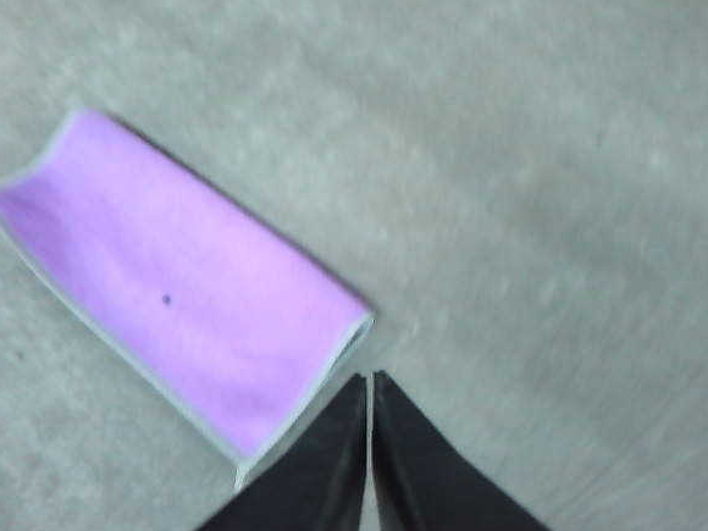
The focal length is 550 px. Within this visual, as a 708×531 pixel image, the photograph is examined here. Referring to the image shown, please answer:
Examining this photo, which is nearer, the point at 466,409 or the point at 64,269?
the point at 466,409

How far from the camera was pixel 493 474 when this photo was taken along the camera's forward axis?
0.311 m

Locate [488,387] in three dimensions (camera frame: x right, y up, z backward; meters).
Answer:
(0.080, -0.072, -0.325)

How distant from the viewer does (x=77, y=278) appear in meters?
0.355

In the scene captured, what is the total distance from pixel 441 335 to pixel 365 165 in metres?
0.125

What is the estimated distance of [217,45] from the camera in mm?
410

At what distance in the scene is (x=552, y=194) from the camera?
35.7cm

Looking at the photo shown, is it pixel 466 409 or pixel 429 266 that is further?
pixel 429 266

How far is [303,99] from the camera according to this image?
15.42 inches

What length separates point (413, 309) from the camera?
343mm

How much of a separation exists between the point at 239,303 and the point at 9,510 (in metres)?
0.174

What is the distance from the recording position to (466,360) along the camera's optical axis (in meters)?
0.331

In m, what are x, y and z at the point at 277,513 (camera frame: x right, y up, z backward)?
(-0.010, -0.032, -0.072)

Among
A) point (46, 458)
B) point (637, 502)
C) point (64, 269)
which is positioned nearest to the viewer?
point (637, 502)

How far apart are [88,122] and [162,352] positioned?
0.536 ft

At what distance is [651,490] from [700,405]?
56 mm

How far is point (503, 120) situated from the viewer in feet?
1.230

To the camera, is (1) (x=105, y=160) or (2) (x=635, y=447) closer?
(2) (x=635, y=447)

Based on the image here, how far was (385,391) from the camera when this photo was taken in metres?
0.114

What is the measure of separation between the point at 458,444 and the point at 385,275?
0.361 feet

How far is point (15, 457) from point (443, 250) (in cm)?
28.5

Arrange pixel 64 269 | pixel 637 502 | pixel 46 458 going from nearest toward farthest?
1. pixel 637 502
2. pixel 46 458
3. pixel 64 269

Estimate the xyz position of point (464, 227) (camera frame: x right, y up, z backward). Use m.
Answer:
(0.072, 0.025, -0.355)
